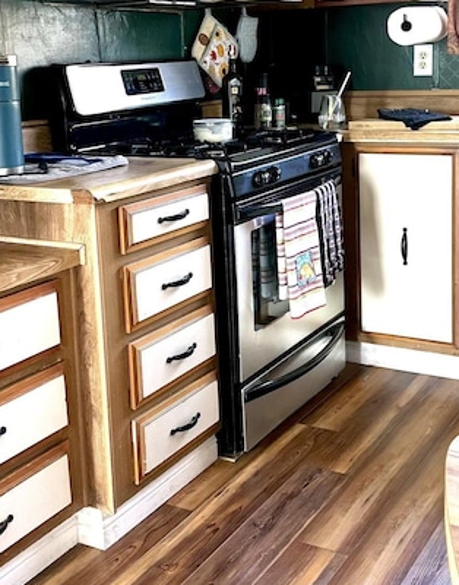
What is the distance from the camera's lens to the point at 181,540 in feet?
7.87

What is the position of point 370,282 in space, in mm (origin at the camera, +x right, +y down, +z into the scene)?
(555, -38, 3473)

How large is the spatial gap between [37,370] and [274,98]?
68.3 inches

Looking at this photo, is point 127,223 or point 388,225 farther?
point 388,225

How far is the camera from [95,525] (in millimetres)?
2384

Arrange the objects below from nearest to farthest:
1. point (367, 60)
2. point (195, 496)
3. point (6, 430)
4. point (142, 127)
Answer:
1. point (6, 430)
2. point (195, 496)
3. point (142, 127)
4. point (367, 60)

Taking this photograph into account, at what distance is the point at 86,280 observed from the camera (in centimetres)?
224

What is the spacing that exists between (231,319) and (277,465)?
482 mm

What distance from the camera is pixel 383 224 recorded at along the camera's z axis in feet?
11.0

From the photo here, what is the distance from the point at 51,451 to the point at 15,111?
883 millimetres

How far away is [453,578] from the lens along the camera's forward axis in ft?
2.92

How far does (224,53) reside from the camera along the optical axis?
350 centimetres

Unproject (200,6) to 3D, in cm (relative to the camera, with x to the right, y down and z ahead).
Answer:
(-11, -111, 338)

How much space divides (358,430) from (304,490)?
0.46 metres

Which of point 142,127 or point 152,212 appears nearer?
point 152,212

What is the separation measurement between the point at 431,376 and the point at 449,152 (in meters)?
0.88

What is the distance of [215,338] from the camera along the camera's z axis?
2.72 m

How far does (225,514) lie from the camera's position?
8.24ft

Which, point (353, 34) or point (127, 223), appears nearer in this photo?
point (127, 223)

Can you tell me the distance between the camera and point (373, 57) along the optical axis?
12.1 feet

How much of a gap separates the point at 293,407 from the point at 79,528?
3.04ft

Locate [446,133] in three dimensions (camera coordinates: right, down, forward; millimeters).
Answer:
(777, -567, 3116)

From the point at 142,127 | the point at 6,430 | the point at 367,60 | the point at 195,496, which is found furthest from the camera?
the point at 367,60
